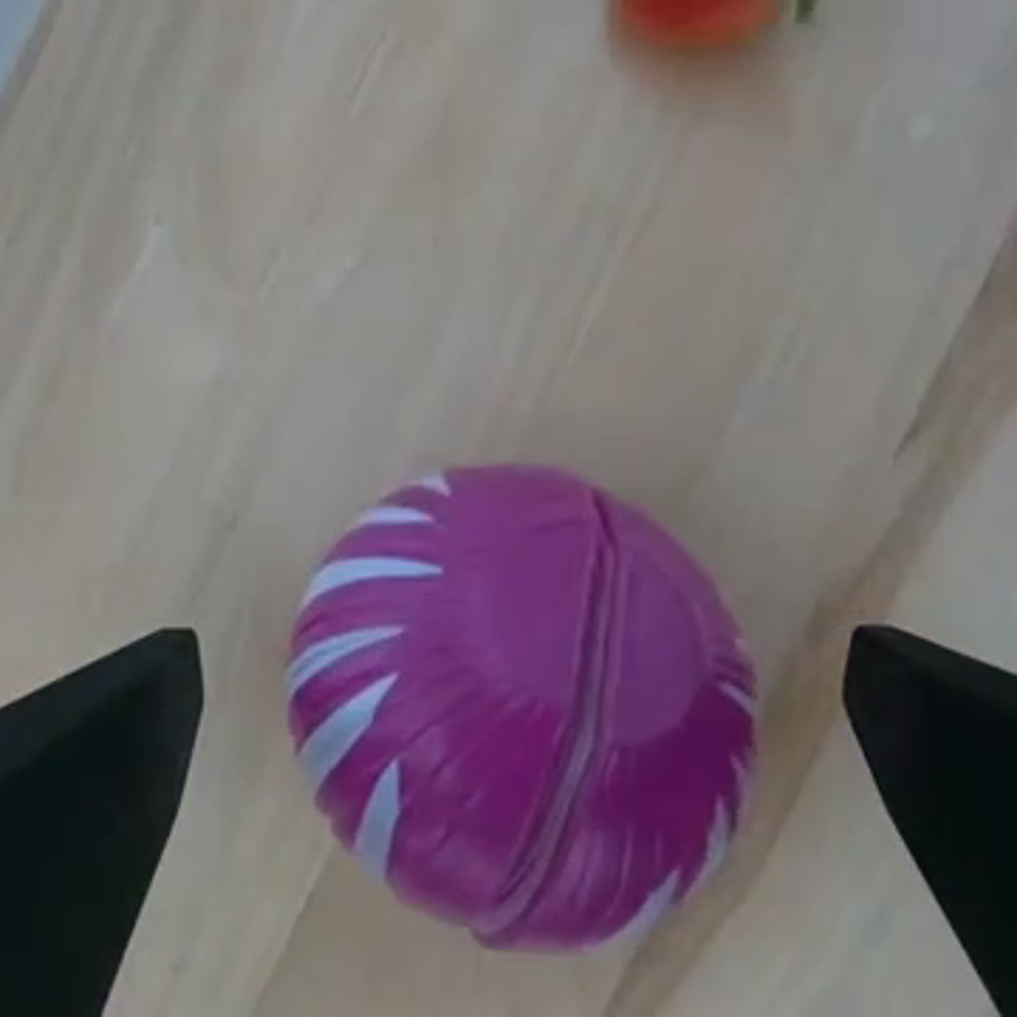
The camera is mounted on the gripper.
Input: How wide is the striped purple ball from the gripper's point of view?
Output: Best guess: 5.4 cm.
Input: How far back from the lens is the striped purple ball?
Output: Approximately 9.3 cm.
